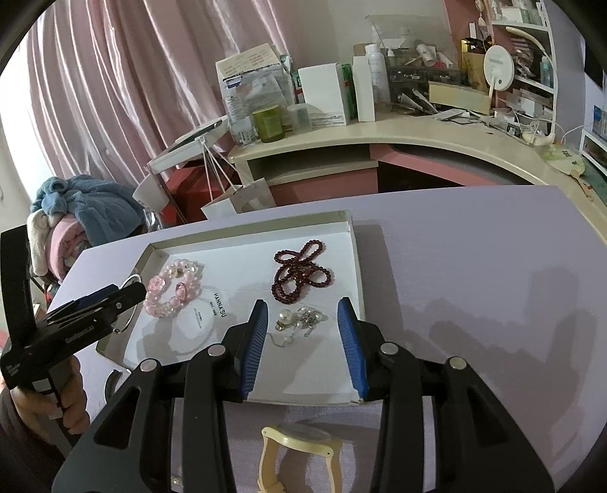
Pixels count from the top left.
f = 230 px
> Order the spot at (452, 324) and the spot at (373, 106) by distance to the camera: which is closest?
The spot at (452, 324).
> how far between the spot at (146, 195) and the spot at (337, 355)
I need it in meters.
0.667 metres.
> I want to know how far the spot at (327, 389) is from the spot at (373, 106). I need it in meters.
0.669 metres.
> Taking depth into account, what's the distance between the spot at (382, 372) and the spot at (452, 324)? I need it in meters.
0.134 metres.
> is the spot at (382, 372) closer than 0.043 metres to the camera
Nope.
